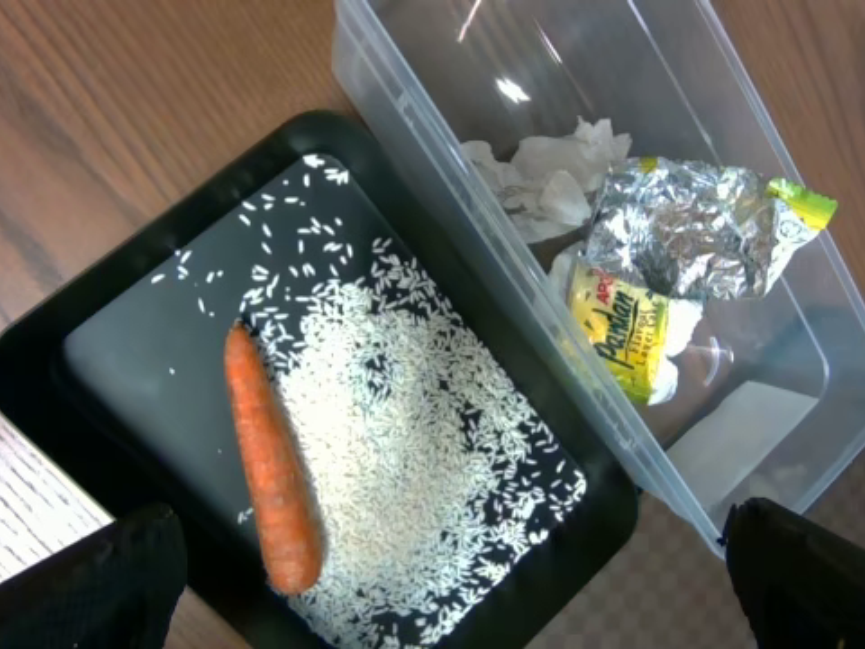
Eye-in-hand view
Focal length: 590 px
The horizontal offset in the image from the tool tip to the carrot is 8.1 cm left.
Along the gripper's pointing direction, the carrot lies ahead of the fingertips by 14.2 cm.
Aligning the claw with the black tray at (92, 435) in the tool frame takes 16.5 cm left and 9.1 cm down.
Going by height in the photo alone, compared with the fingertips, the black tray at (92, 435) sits higher.
